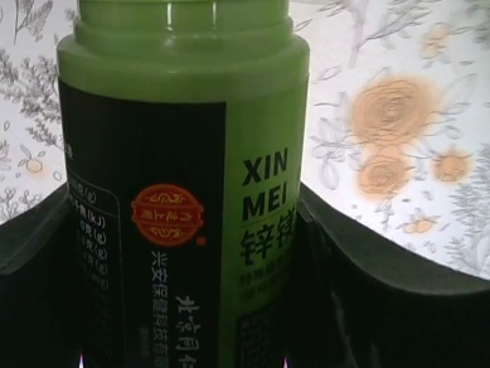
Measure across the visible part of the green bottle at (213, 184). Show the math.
True span ≈ 4.5 cm
Edges: (68, 184), (299, 184)
Span in pixels = 299 − 68 = 231 px
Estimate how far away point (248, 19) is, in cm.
8.0
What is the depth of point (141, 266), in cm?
8.9
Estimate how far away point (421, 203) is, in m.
0.29
